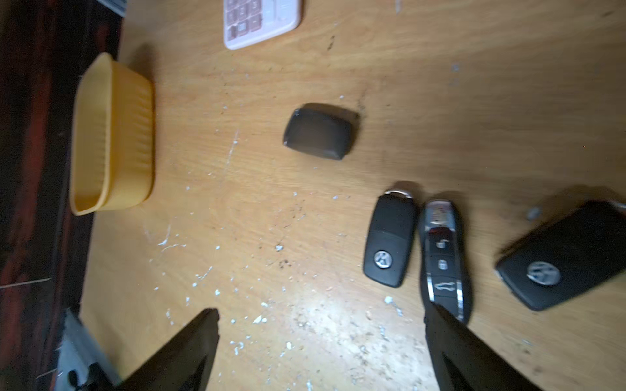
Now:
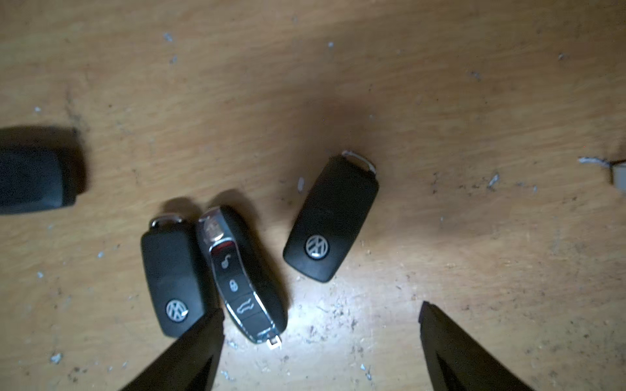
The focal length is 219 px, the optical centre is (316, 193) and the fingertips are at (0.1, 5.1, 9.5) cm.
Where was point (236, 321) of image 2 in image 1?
[428, 293]
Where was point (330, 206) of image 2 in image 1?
[578, 244]
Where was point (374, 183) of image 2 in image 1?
out of view
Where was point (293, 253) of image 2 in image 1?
[510, 267]
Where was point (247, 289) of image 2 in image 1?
[453, 274]
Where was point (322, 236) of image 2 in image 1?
[556, 267]
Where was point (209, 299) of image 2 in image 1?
[407, 265]
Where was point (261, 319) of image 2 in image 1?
[453, 305]
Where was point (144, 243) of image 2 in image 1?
[378, 203]
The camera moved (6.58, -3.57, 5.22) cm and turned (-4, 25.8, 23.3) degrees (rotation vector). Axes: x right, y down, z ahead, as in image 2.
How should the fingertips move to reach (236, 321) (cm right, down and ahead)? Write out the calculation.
Same point in image 1: (428, 293)
Lens distortion: small
With the camera's turn undone = (428, 293) rotated by (4, -25.8, -23.3) degrees = (344, 237)
Parallax in x = 344 - 236 = 108 px
Pixels from centre = 344 - 316 = 28 px
Depth = (focal length * move right - pixels from centre * move ahead) / parallax = (219 * 6.58 - 28 * 5.22) / 108 = (1441.02 - 146.16) / 108 = 1294.86 / 108 = 12.0 cm
Right of the camera ≈ -4.4 cm
Down from the camera ≈ 6.6 cm
Offset = (right, down, depth) - fingertips = (-4.4, 6.6, 12.0) - (0.1, 5.1, 9.5) = (-4.5, 1.5, 2.5) cm
Would closing now pinch that exact spot? no
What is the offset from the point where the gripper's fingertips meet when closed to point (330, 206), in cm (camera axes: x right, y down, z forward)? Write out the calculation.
Same point in image 1: (578, 244)
Lens distortion: small
With the camera's turn undone = (578, 244) rotated by (4, -25.8, -23.3) degrees = (413, 156)
Parallax in x = 413 - 330 = 83 px
Pixels from centre = 413 - 316 = 97 px
Depth = (focal length * move right - pixels from centre * move ahead) / parallax = (219 * 6.58 - 97 * 5.22) / 83 = (1441.02 - 506.34) / 83 = 934.68 / 83 = 11.3 cm
Right of the camera = (x - centre x) * depth / focal length = (330 - 316) * 11.3 / 219 = 0.7 cm
Down from the camera = (y - centre y) * depth / focal length = (206 - 193) * 11.3 / 219 = 0.7 cm
Offset = (right, down, depth) - fingertips = (0.7, 0.7, 11.3) - (0.1, 5.1, 9.5) = (0.6, -4.4, 1.8) cm
Would closing now pinch that exact spot? no
